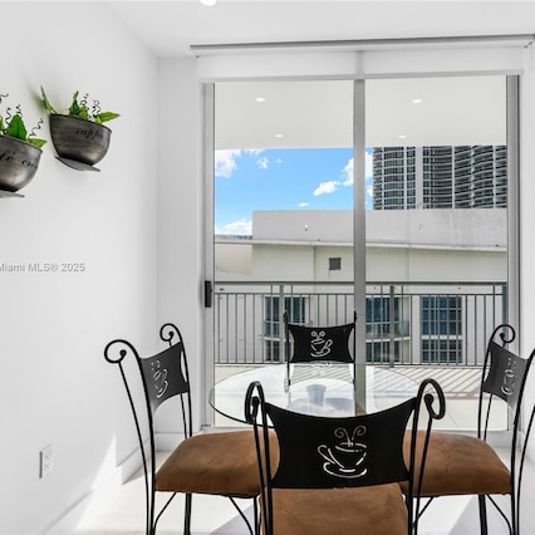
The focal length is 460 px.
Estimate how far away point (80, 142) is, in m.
1.954
